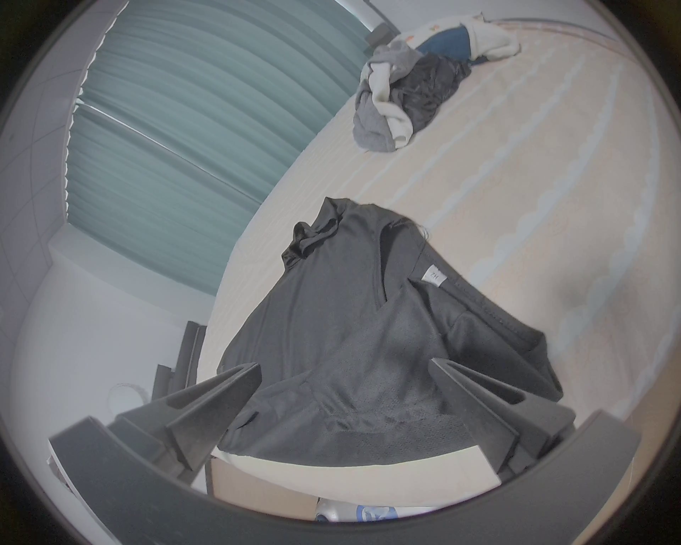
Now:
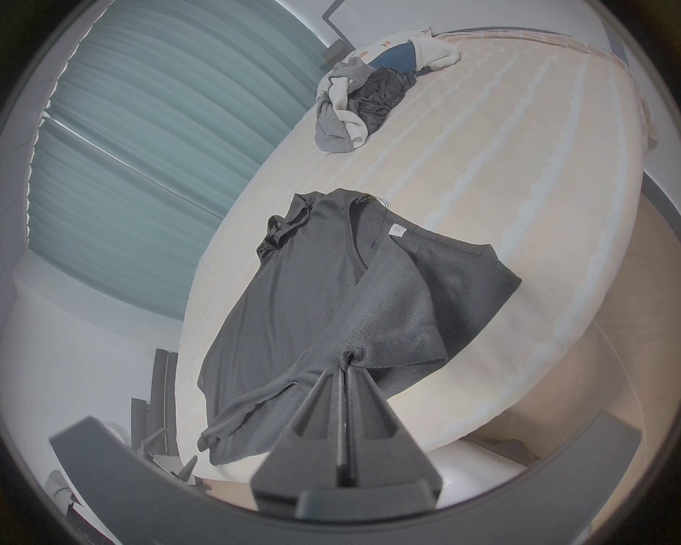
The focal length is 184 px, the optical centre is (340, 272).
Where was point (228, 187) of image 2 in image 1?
[267, 173]
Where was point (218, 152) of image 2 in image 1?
[258, 137]
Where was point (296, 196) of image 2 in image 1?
[327, 200]
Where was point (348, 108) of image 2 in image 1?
[391, 99]
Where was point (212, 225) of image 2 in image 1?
[250, 209]
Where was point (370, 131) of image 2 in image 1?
[416, 128]
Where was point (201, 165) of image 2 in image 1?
[241, 150]
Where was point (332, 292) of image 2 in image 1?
[349, 330]
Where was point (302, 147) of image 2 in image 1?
[341, 138]
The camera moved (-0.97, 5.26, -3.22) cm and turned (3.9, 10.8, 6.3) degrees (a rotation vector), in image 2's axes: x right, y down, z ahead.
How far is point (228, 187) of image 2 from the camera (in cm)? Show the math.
In image 1: (267, 173)
Lens distortion: too large to triangulate
Depth by eye ~ 132.6 cm
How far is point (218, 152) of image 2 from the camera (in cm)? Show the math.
In image 1: (258, 137)
Lens distortion: too large to triangulate
Depth by eye ~ 112.1 cm
